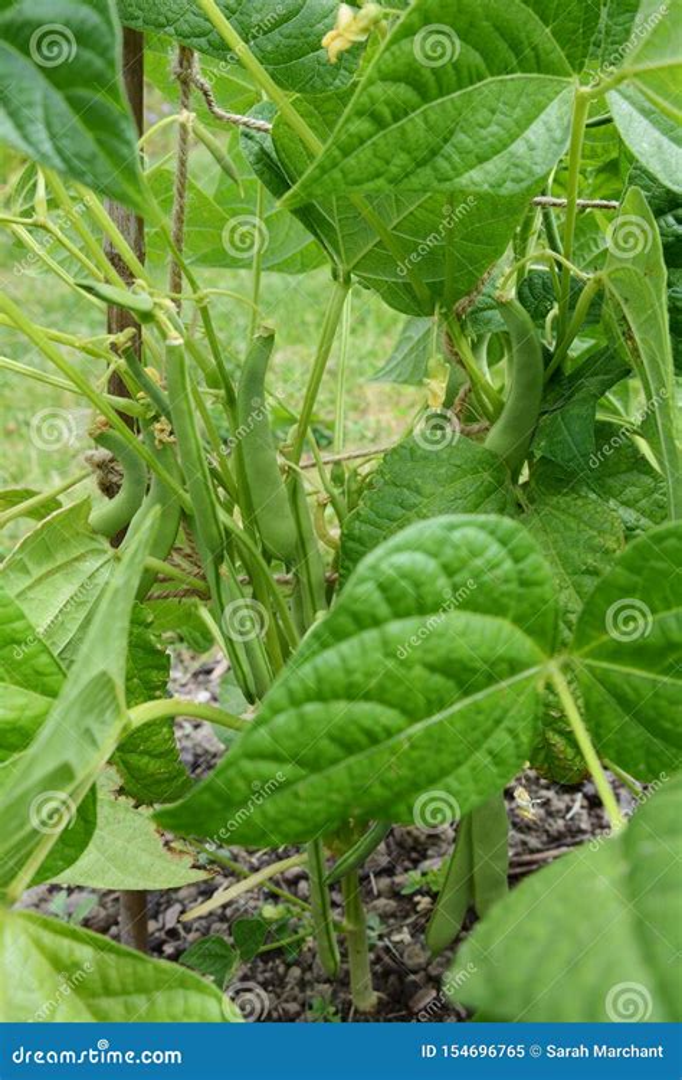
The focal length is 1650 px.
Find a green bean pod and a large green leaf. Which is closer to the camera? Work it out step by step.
Green bean pod: at (209, 523), depth ≈ 59.1 cm
Large green leaf: at (396, 691), depth ≈ 45.5 cm
Compare the depths: 45.5 < 59.1
Answer: large green leaf
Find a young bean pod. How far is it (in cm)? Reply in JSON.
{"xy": [264, 455], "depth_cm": 61.3}
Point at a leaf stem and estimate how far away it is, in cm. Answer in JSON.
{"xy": [573, 199], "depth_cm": 57.2}
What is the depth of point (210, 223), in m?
0.836
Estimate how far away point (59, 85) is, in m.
0.438
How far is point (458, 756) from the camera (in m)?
0.465
